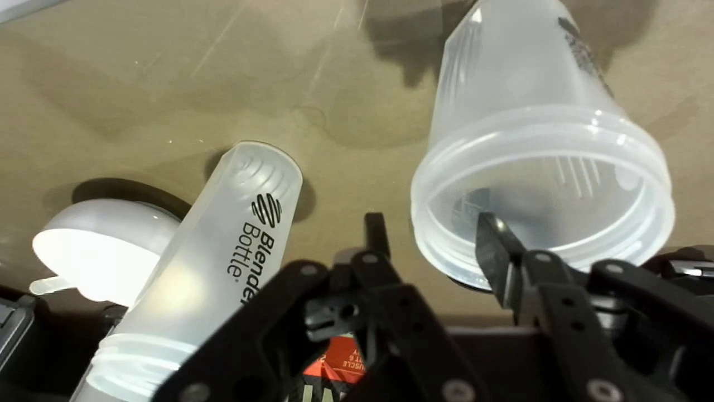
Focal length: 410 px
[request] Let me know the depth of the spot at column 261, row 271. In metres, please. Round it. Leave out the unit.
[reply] 0.28
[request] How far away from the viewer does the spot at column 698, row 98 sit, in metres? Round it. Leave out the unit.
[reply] 0.24
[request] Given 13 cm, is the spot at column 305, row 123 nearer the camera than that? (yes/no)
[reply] No
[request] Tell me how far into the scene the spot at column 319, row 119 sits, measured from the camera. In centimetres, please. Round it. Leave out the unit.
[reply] 30
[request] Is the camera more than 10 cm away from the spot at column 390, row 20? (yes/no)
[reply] Yes
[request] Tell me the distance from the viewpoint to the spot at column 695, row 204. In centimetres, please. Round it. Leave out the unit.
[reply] 31
